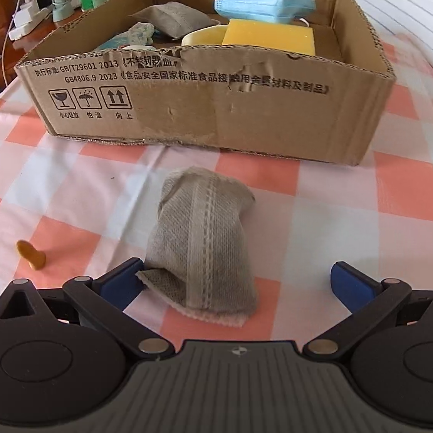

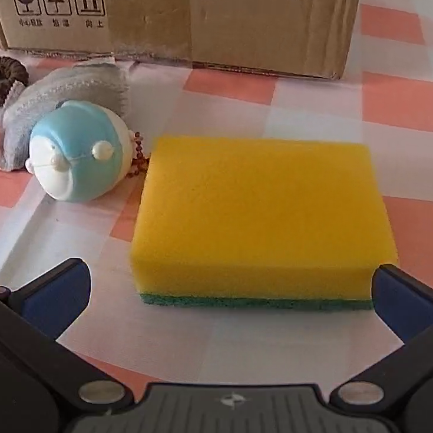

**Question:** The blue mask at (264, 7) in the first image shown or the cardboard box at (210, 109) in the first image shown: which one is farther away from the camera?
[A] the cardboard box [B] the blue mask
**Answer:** [B]

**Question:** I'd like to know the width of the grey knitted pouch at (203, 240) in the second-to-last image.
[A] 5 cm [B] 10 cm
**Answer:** [A]

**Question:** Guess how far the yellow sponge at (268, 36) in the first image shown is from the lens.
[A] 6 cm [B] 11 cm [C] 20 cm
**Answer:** [C]

